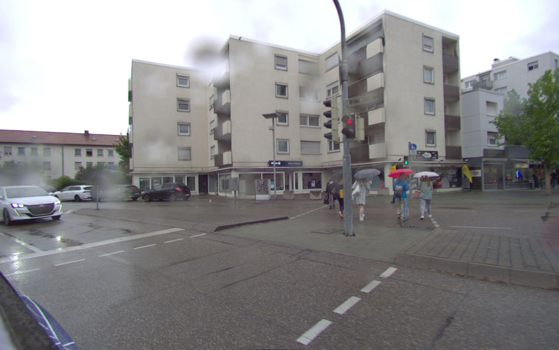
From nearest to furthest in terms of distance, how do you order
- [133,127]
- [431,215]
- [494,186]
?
1. [431,215]
2. [494,186]
3. [133,127]

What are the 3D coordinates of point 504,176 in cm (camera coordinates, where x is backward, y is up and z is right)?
(-2793, -24, 2204)

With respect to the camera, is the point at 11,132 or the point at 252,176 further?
the point at 11,132

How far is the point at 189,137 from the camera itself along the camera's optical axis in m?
33.7

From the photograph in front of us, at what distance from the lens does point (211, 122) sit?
32951 millimetres

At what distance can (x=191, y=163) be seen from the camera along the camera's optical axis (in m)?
33.8

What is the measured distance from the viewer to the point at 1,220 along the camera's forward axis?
11.0 metres

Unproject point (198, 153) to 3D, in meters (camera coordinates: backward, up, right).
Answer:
(-34.21, 2.30, -8.97)

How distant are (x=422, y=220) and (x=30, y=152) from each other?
67.7m

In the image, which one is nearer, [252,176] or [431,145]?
[431,145]

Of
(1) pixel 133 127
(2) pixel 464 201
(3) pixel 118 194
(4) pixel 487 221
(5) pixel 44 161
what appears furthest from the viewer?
(5) pixel 44 161

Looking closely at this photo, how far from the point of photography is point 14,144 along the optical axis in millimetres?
52913

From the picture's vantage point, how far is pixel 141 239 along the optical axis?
102 ft

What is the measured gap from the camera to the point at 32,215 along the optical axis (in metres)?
11.0

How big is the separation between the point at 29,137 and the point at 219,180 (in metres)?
50.2

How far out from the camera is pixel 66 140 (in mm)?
58734

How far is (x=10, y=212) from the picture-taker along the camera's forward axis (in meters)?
10.7

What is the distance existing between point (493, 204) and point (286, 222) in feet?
40.8

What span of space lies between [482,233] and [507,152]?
27.6 metres

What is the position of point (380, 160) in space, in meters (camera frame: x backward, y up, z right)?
(-23.95, 1.08, 8.65)

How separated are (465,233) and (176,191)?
66.2 ft

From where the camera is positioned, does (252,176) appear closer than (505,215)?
No

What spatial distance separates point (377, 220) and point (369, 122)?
15.8 m
